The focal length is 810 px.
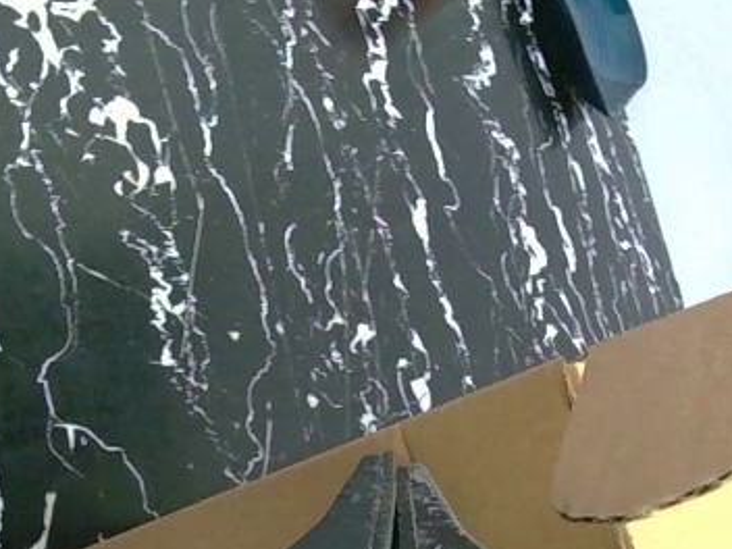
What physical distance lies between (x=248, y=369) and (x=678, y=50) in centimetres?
66.7

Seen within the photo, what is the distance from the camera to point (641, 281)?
69.6 centimetres

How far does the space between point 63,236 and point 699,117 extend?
694mm

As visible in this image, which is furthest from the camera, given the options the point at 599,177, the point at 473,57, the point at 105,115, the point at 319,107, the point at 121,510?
the point at 599,177

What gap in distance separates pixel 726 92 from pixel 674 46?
0.251 ft

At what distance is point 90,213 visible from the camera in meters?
0.32

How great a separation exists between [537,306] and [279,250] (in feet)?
0.74

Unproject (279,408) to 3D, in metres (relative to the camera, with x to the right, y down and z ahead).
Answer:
(-0.038, 0.059, 0.355)

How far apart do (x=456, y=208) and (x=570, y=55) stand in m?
0.26

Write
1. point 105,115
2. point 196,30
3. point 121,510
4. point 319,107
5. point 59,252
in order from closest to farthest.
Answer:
point 121,510 < point 59,252 < point 105,115 < point 196,30 < point 319,107

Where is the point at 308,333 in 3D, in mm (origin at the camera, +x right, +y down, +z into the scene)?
(-27, 28, 384)

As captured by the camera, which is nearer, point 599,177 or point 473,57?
point 473,57

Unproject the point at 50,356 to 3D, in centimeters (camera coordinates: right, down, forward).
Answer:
(-11.0, 2.9, 28.9)

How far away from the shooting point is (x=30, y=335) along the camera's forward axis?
0.938ft

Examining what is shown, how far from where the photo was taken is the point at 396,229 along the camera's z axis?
462 millimetres

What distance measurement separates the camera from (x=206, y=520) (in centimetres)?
20.3

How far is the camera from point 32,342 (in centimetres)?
28.6

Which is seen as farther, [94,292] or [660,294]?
[660,294]

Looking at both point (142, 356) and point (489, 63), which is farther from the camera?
point (489, 63)

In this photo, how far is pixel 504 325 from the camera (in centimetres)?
51.0

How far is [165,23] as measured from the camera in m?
0.39

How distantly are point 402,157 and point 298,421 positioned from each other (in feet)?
0.64

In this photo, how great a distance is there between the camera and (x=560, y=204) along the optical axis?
62.9 cm
